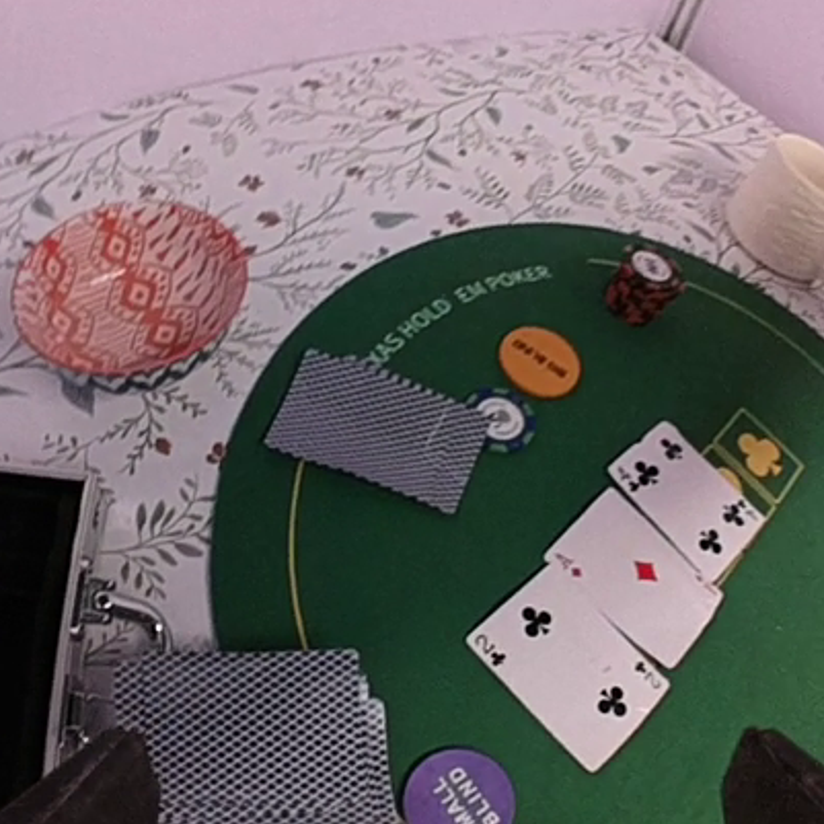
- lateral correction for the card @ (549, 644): right
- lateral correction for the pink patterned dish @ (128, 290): left
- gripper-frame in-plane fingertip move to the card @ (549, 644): right by 1.9 in; down by 5.3 in
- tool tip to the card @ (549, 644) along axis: 6.7 in
